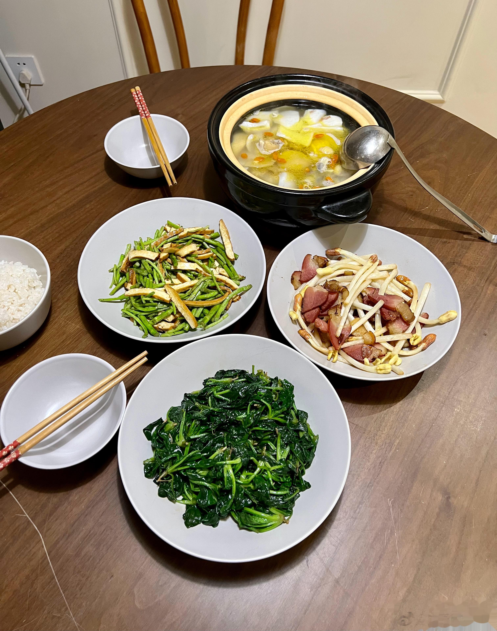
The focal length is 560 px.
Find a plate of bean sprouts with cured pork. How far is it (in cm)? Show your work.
Pixel: (364, 301)
Opposite edges: (269, 272), (458, 329)
Size in pixels = √((458 − 269)² + (329 − 272)²) = 197 px
Physical size ≈ 20.8 cm
Distance = focal length × physical size / size in pixels = 560 × 20.8 / 197 = 59.1 cm
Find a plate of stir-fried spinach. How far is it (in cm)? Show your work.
Pixel: (233, 448)
Opposite edges: (124, 482), (343, 414)
Size in pixels = √((343 − 124)² + (482 − 414)²) = 229 px
Physical size ≈ 20.6 cm
Distance = focal length × physical size / size in pixels = 560 × 20.6 / 229 = 50.4 cm
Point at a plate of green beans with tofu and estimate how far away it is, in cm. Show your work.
Pixel: (171, 269)
Opposite edges: (78, 281), (264, 259)
Size in pixels = √((264 − 78)² + (281 − 259)²) = 187 px
Physical size ≈ 20.6 cm
Distance = focal length × physical size / size in pixels = 560 × 20.6 / 187 = 61.7 cm
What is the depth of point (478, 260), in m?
0.659
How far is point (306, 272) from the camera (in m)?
0.605
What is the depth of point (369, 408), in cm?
54.8
